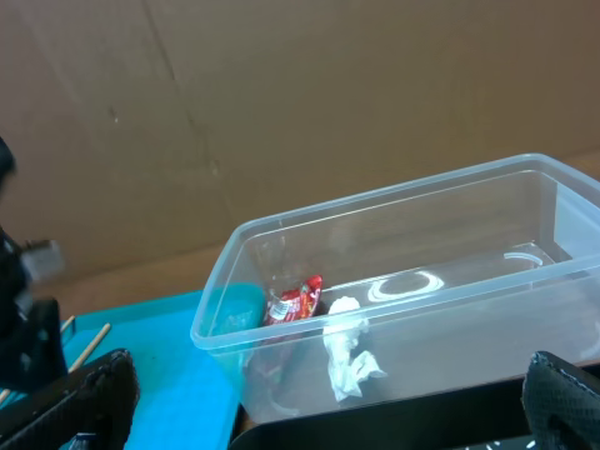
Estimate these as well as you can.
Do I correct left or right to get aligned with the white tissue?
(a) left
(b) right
b
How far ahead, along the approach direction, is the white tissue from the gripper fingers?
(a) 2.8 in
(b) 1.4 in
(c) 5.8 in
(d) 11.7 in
c
